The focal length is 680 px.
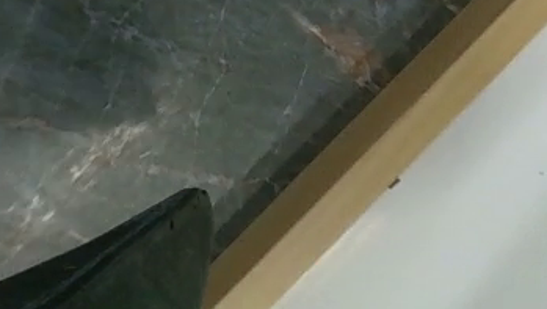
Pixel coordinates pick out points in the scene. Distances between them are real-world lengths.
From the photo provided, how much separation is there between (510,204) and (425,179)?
0.044 m

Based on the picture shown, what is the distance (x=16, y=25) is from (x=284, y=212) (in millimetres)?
83

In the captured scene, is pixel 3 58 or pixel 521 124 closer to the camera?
pixel 3 58

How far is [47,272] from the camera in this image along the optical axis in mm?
105

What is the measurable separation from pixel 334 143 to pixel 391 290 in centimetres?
6.7

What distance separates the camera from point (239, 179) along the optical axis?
7.65 inches

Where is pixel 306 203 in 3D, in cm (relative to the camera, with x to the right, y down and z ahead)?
(1.0, 1.4, 19.6)

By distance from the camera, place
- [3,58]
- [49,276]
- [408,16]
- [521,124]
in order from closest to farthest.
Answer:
[49,276] < [3,58] < [408,16] < [521,124]

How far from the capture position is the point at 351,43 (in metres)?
0.186

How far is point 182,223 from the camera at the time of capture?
13.5cm

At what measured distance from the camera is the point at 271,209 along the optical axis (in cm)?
20.0

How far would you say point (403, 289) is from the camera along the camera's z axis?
0.776 ft

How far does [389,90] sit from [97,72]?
0.258 feet

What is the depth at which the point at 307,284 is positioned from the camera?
8.60 inches

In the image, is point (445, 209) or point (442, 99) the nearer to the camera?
point (442, 99)

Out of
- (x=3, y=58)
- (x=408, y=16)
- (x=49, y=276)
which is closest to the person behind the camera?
(x=49, y=276)

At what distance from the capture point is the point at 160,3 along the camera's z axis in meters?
0.165

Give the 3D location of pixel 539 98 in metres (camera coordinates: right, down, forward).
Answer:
(0.090, -0.019, 0.218)

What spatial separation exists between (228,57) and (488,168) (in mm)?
102

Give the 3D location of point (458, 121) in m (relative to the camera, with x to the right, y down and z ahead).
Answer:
(0.059, -0.010, 0.211)

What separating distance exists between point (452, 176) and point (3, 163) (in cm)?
13.0

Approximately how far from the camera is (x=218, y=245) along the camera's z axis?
0.659ft
